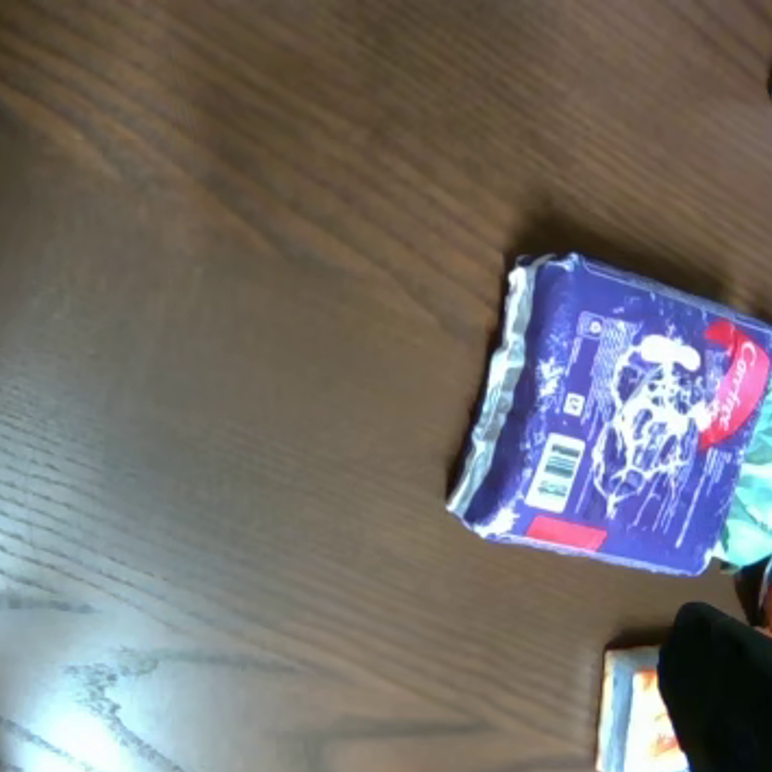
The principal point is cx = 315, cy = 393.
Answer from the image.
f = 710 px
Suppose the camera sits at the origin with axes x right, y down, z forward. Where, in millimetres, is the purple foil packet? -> (133, -5, 302)
